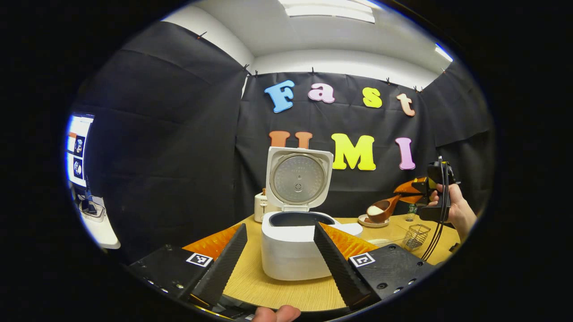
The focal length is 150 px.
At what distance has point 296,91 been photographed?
1035mm

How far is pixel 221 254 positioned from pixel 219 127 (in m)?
0.96

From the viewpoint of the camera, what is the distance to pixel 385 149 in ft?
2.93

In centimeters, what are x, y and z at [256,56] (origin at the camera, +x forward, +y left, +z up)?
(158.6, 45.3, 187.9)

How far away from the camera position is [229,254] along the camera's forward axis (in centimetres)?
8.4

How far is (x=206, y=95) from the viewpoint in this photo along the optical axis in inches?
28.59

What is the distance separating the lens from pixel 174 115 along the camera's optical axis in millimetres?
568

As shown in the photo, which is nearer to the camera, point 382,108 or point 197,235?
point 197,235

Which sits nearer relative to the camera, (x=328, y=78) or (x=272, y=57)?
(x=328, y=78)

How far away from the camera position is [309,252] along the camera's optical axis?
0.678 feet

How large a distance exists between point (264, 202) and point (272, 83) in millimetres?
1086

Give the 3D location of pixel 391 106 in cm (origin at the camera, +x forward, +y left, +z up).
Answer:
(87.4, -89.8, 54.1)

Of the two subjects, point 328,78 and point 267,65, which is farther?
point 267,65

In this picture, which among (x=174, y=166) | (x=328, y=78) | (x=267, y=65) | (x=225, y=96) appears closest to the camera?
(x=174, y=166)

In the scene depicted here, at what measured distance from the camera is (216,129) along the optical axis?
0.85m

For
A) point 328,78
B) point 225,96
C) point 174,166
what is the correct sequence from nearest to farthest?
point 174,166, point 225,96, point 328,78

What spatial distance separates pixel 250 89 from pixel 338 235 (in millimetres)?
1294

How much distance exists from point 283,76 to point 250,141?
2.441 feet

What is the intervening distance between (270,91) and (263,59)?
1.19m

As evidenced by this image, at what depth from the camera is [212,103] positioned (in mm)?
788

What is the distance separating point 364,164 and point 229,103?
110.3 cm

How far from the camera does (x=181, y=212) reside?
2.038 feet

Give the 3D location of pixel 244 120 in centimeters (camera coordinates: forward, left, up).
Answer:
(102.8, 31.9, 37.5)
